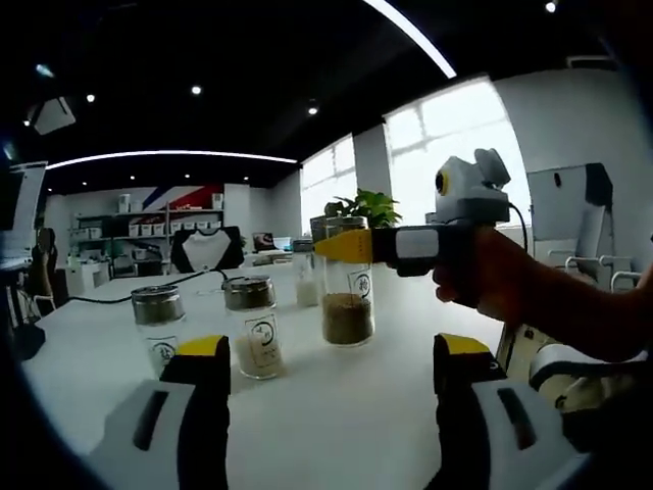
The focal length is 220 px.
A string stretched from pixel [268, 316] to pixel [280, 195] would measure 5.31m.
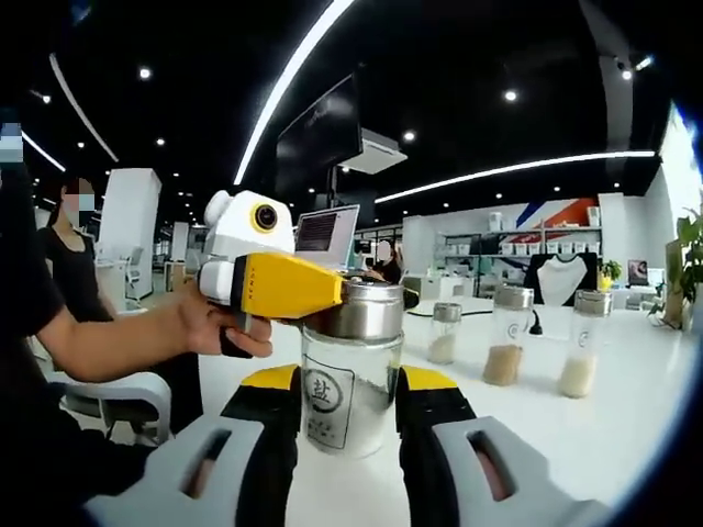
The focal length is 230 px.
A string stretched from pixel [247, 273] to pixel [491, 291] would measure 4.36m.
